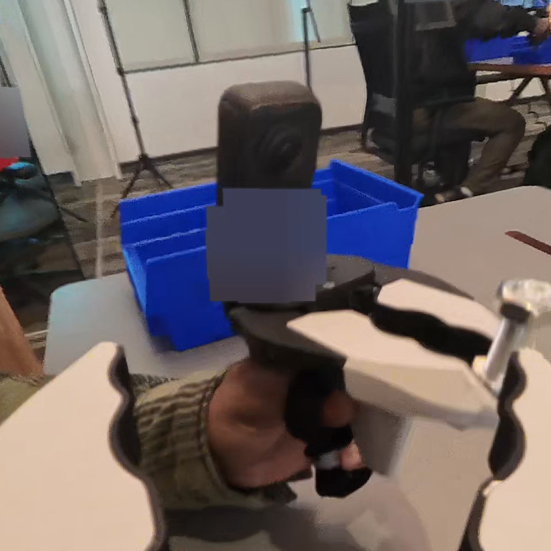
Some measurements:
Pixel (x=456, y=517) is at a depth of 10.8 in.
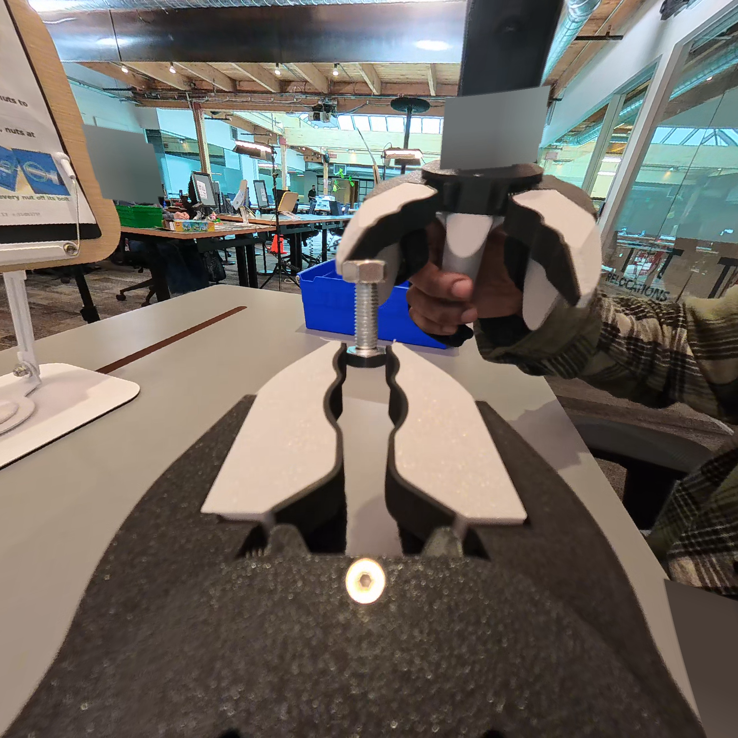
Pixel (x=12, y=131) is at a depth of 10.5 in.
